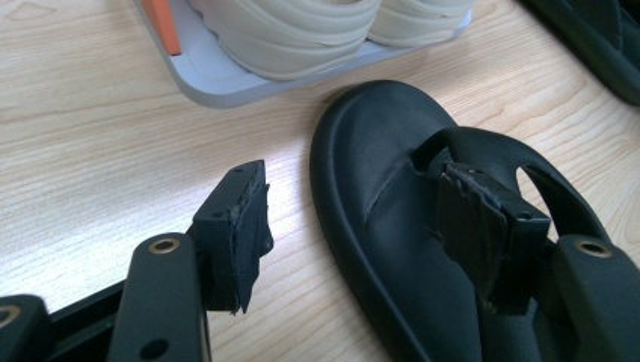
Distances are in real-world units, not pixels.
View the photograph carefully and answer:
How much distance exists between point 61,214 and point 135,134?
47 mm

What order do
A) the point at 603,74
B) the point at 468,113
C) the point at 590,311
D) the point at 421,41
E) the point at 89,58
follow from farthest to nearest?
the point at 603,74 > the point at 468,113 > the point at 421,41 > the point at 89,58 > the point at 590,311

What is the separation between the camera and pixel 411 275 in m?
0.154

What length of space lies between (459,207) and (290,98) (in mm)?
131

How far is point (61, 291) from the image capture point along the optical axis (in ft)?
0.419

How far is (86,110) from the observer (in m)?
0.157

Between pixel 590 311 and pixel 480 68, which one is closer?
pixel 590 311

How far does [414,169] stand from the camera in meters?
0.183

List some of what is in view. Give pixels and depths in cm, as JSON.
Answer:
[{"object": "flip-flop", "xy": [393, 227], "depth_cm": 16.5}]

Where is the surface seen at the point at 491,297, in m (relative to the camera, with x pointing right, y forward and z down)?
(0.041, 0.079, 0.028)

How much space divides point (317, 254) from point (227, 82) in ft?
0.337

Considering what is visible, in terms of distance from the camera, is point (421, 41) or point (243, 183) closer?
point (243, 183)

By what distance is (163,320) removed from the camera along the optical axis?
0.169 ft

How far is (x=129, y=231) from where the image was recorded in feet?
0.470

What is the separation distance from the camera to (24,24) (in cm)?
16.4

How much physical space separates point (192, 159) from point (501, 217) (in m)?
0.140

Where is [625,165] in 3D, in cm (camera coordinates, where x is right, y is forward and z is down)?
(26.0, 27.7, -1.4)

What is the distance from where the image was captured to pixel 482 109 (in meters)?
0.247
